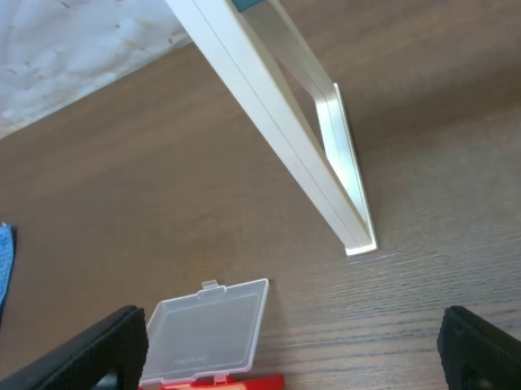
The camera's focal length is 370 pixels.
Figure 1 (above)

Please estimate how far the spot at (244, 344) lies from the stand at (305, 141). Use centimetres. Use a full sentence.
The straight-line distance between the spot at (244, 344) and the stand at (305, 141) is 19.4 cm.

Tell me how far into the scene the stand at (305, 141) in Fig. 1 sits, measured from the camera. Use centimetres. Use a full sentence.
The stand at (305, 141) in Fig. 1 has a depth from the camera of 19.7 cm.

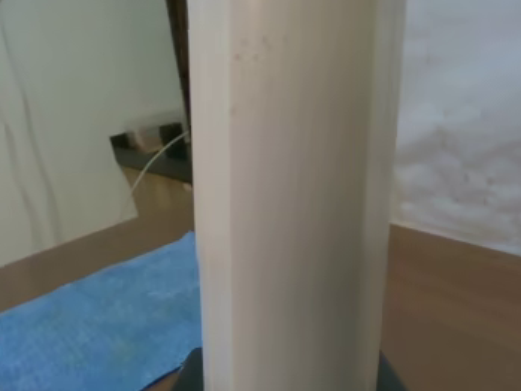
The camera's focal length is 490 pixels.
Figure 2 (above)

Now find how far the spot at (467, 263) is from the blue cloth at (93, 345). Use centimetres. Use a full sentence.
Measured in 3D, the distance from the blue cloth at (93, 345) to the spot at (467, 263) is 41.2 cm.

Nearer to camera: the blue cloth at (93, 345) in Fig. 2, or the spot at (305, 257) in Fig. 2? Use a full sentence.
Between the blue cloth at (93, 345) in Fig. 2 and the spot at (305, 257) in Fig. 2, the one closer to the camera is the spot at (305, 257) in Fig. 2.

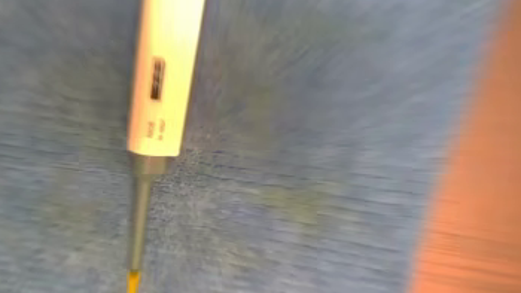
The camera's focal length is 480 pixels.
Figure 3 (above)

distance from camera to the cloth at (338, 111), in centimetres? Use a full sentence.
Judging by eye, the cloth at (338, 111) is 28.9 cm from the camera.

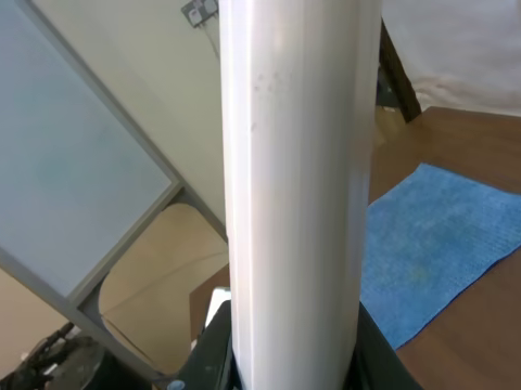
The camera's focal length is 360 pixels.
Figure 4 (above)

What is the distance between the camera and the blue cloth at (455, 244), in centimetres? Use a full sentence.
In camera coordinates, the blue cloth at (455, 244) has a depth of 51.7 cm.

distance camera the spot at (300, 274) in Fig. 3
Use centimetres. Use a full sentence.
The camera sees the spot at (300, 274) in Fig. 3 at a depth of 31.3 cm.

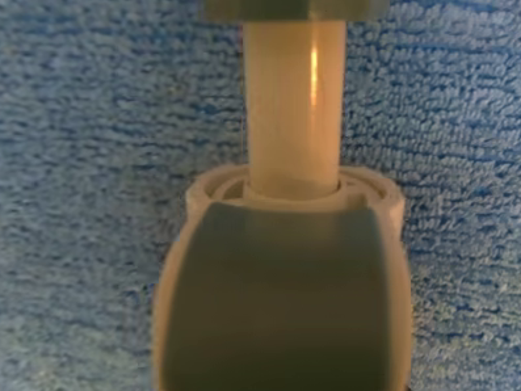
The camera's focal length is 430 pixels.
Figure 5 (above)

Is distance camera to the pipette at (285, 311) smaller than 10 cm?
yes

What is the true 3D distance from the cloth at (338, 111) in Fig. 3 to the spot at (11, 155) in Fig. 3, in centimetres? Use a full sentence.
The spot at (11, 155) in Fig. 3 lies at a distance from the cloth at (338, 111) in Fig. 3 of about 20.3 cm.

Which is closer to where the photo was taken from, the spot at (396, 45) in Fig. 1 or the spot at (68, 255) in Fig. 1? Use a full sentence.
Of the two, the spot at (396, 45) in Fig. 1 and the spot at (68, 255) in Fig. 1, the one nearest the camera is the spot at (396, 45) in Fig. 1.

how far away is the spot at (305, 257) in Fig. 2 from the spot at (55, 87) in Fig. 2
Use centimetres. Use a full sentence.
The spot at (305, 257) in Fig. 2 lies at a distance from the spot at (55, 87) in Fig. 2 of about 177.6 cm.

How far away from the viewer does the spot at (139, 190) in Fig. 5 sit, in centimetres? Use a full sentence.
Judging by eye, the spot at (139, 190) in Fig. 5 is 10.9 cm from the camera.

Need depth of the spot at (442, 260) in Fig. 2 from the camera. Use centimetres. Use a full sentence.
The z-distance from the camera to the spot at (442, 260) in Fig. 2 is 54.4 cm.

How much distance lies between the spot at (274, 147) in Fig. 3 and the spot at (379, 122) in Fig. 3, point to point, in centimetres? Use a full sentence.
The real-world distance between the spot at (274, 147) in Fig. 3 and the spot at (379, 122) in Fig. 3 is approximately 5.9 cm.

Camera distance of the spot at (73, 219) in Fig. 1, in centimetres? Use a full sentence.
The range from the camera to the spot at (73, 219) in Fig. 1 is 49.5 cm.

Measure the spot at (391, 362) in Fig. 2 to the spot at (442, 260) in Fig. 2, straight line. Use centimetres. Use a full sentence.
The real-world distance between the spot at (391, 362) in Fig. 2 and the spot at (442, 260) in Fig. 2 is approximately 18.6 cm.

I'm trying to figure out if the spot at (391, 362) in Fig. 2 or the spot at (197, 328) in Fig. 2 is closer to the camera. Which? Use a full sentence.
The nearer to the camera, of the spot at (391, 362) in Fig. 2 and the spot at (197, 328) in Fig. 2, is the spot at (391, 362) in Fig. 2.

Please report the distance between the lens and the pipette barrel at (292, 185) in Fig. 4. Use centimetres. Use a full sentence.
Along the camera's viewing axis, the pipette barrel at (292, 185) in Fig. 4 is 6.3 cm out.

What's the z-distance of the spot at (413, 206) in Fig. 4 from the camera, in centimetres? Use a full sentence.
The distance from the camera to the spot at (413, 206) in Fig. 4 is 64.6 cm.

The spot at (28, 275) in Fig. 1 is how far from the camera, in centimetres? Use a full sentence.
The camera's distance to the spot at (28, 275) in Fig. 1 comes out to 49.9 cm.

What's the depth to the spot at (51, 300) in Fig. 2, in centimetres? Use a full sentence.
The distance between the lens and the spot at (51, 300) in Fig. 2 is 65.0 cm.

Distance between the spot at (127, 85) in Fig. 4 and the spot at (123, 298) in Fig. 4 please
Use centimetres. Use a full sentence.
The spot at (127, 85) in Fig. 4 and the spot at (123, 298) in Fig. 4 sit about 86.7 cm from each other.

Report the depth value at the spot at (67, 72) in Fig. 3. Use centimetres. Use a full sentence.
The z-distance from the camera to the spot at (67, 72) in Fig. 3 is 27.5 cm.

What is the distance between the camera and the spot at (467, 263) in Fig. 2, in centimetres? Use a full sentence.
The depth at the spot at (467, 263) in Fig. 2 is 52.5 cm.

